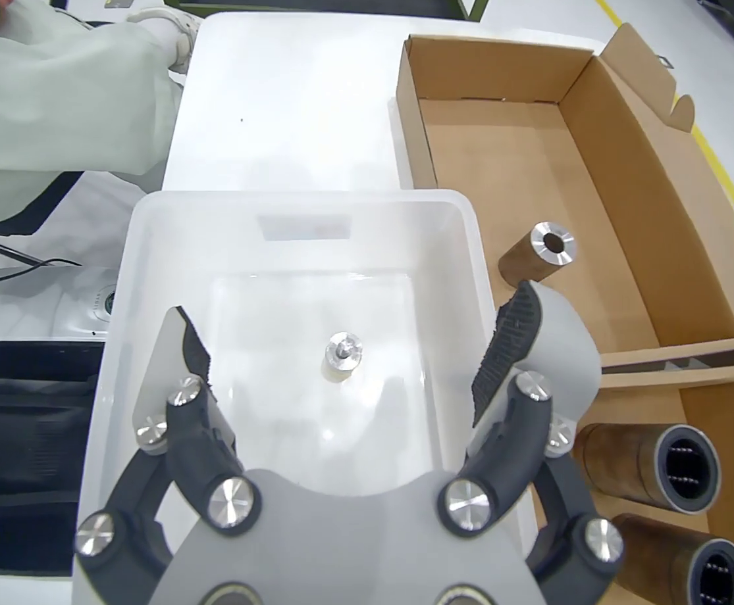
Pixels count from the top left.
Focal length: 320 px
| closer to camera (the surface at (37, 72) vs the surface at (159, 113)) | the surface at (37, 72) |
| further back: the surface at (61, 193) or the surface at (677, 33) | the surface at (677, 33) |
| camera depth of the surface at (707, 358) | 210 millimetres |
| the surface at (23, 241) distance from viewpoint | 836 millimetres |
